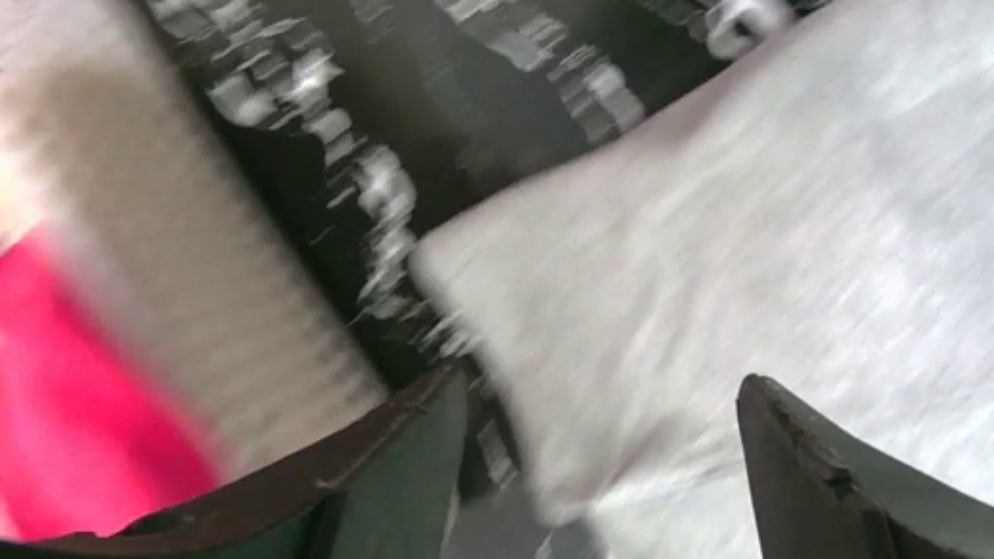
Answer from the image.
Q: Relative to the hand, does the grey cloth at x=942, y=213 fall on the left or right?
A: Right
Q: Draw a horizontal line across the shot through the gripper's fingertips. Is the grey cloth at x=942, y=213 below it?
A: No
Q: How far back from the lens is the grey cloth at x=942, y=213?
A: Around 0.221 metres
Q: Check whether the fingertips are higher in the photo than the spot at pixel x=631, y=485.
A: Yes
